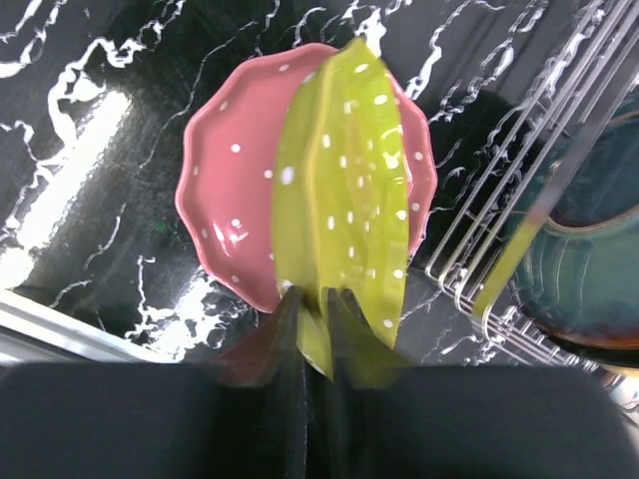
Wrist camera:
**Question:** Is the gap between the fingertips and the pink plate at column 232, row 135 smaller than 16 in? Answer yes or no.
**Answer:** Yes.

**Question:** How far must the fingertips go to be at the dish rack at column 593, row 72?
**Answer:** Distance from the fingertips to the dish rack at column 593, row 72: 15.3 in.

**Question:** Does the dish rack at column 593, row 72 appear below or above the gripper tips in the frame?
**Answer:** In the frame, the dish rack at column 593, row 72 is above the gripper tips.

